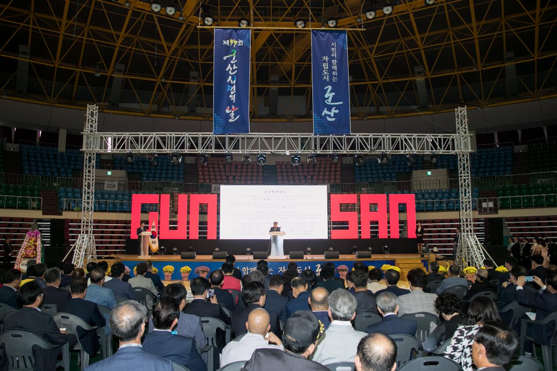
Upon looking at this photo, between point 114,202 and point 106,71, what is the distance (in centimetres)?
786

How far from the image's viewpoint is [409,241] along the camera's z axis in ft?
67.0

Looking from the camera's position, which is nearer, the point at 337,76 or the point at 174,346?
the point at 174,346

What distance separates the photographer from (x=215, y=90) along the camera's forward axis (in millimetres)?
14320

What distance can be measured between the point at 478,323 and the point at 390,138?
14.3 metres

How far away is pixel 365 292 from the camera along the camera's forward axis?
657 cm

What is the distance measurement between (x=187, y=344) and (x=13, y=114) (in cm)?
2672

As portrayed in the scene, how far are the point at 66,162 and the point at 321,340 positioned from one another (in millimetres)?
26575

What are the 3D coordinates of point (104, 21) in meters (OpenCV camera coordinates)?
(-9.57, -9.03, 24.88)

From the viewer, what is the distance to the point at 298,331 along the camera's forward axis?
123 inches

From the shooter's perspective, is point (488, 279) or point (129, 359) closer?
point (129, 359)

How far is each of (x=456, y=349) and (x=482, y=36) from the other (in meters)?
23.3

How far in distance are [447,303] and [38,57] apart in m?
28.3

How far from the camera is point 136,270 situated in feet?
29.8

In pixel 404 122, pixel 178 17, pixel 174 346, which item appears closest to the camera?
pixel 174 346

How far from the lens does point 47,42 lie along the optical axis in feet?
84.2

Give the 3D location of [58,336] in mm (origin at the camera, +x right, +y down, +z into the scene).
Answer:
(-2457, 1688, 5039)

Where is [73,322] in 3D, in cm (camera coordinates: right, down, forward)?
(-258, 173, 569)

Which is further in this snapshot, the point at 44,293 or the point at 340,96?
the point at 340,96

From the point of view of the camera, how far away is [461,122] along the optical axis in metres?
19.6

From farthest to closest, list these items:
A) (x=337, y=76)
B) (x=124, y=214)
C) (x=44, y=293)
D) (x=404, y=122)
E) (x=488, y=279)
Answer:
(x=404, y=122) → (x=124, y=214) → (x=337, y=76) → (x=488, y=279) → (x=44, y=293)

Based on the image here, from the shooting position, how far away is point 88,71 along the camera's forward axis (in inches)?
967

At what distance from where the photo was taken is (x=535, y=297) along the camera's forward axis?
248 inches
